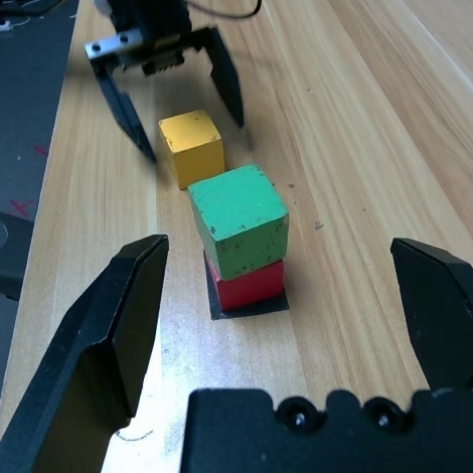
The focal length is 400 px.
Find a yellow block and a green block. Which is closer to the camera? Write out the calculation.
Yellow block: pixel (190, 136), depth: about 29.5 cm
Green block: pixel (240, 211), depth: about 19.9 cm
Comparison: 19.9 < 29.5
Closer: green block
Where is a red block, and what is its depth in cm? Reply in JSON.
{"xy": [263, 284], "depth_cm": 23.7}
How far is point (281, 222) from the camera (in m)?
0.199
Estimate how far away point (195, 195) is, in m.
0.208
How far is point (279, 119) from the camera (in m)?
0.363
